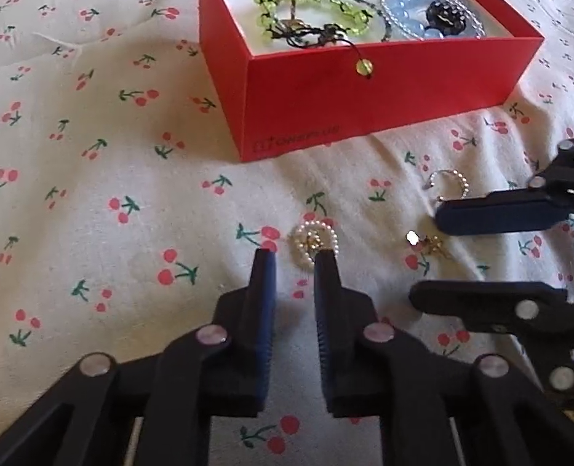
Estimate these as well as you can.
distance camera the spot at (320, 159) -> around 17.0 cm
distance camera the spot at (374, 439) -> around 11.8 cm
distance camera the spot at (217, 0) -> around 13.4 cm
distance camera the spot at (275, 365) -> around 12.7 cm
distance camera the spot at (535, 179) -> around 13.3 cm
